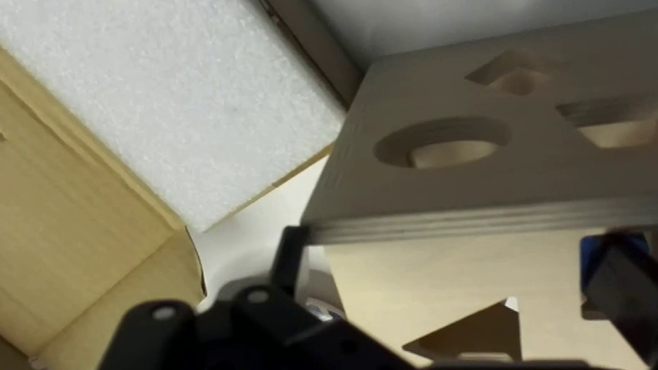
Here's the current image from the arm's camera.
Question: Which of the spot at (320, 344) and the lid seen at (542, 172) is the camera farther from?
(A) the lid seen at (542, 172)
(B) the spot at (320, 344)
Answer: (A) the lid seen at (542, 172)

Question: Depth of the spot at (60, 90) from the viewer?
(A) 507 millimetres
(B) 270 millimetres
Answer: (B) 270 millimetres

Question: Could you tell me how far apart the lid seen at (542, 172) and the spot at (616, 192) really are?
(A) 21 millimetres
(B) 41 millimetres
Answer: (A) 21 millimetres

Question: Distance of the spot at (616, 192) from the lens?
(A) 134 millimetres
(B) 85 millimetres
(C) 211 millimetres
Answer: (A) 134 millimetres

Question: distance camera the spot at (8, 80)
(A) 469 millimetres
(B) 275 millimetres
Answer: (B) 275 millimetres

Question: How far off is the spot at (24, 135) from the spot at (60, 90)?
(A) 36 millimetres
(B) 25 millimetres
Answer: (A) 36 millimetres

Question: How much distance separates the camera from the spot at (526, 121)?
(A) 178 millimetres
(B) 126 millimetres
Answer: (A) 178 millimetres

